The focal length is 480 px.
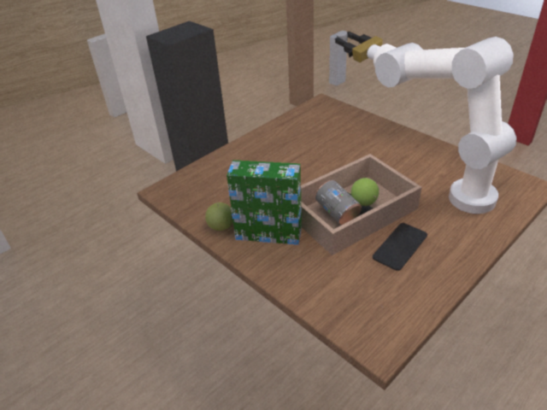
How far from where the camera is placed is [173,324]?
7.027 feet

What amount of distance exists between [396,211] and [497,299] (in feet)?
3.878

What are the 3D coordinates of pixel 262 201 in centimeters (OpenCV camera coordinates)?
(-2.6, -0.9, 116.6)

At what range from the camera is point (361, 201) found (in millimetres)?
1266

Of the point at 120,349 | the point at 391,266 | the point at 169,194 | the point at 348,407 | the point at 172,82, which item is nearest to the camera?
the point at 391,266

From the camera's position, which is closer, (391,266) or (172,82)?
(391,266)

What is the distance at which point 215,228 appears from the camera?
127.0 cm

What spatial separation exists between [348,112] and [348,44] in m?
0.352

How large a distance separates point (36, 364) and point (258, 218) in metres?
1.407

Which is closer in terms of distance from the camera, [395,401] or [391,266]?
[391,266]

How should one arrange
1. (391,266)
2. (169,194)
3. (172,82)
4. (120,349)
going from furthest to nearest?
(172,82)
(120,349)
(169,194)
(391,266)

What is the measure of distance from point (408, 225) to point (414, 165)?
292mm

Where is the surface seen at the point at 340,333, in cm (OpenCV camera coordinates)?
(14.3, 27.4, 102.9)

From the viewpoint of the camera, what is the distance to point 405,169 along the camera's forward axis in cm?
146.7

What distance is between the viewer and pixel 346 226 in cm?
117.6

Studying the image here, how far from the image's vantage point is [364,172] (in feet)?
4.665

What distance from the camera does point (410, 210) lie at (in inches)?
51.49

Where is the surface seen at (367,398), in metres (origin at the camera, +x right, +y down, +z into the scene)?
(0.354, 0.733, 1.829)

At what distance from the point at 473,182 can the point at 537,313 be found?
3.769ft

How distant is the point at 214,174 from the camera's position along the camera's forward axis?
4.921ft

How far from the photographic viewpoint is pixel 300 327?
209.2cm

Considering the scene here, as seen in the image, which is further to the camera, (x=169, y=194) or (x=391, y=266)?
(x=169, y=194)

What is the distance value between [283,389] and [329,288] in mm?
918
